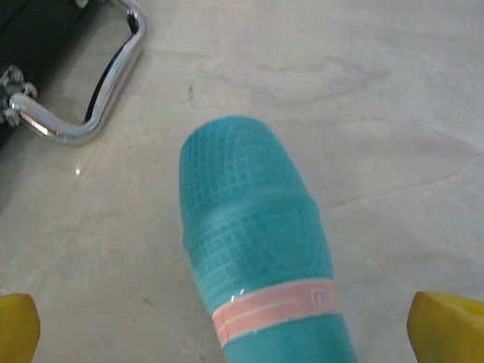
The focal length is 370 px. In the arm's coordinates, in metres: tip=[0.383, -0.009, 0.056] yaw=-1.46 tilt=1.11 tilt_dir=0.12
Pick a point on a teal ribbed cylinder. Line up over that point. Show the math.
Teal ribbed cylinder: at (252, 258)
Spot straight below the gripper: (222, 319)
Error right in the picture ≈ 0.008 m
Error up in the picture ≈ 0.013 m
Picture right, in the arm's axes = (cos(yaw), sin(yaw)) = (cos(-1.46), sin(-1.46)) = (0.111, -0.994)
Picture up, in the arm's axes = (-sin(yaw), cos(yaw)) = (0.994, 0.111)
Move = error right × picture right + error up × picture up = 0.008 × (0.111, -0.994) + 0.013 × (0.994, 0.111) = (0.014, -0.007) m
New position = tip + move = (0.383, -0.009) + (0.014, -0.007) = (0.397, -0.016) m
Distance to move = √(0.014² + (-0.007)²) = 0.016 m
Lined up before moving (within 0.02 m)? 0.016 < 0.02, so yes
